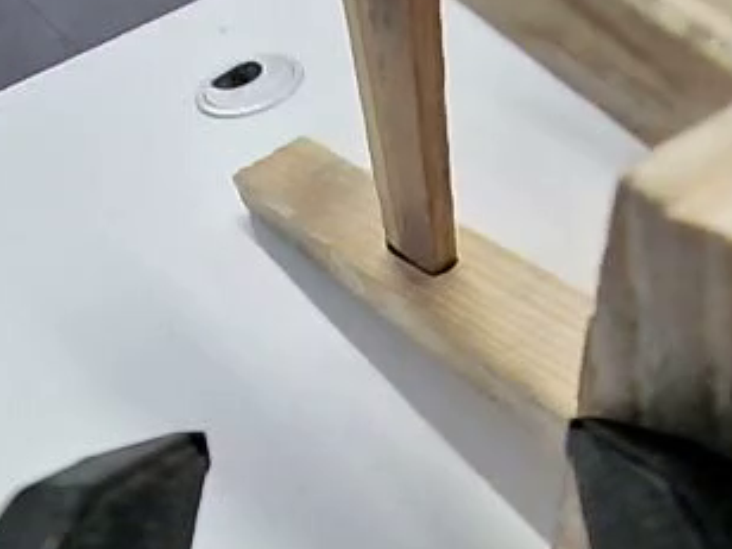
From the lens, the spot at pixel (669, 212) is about 7 cm away.
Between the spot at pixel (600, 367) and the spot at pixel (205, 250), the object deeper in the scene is the spot at pixel (205, 250).
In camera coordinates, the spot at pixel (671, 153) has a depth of 7 cm.
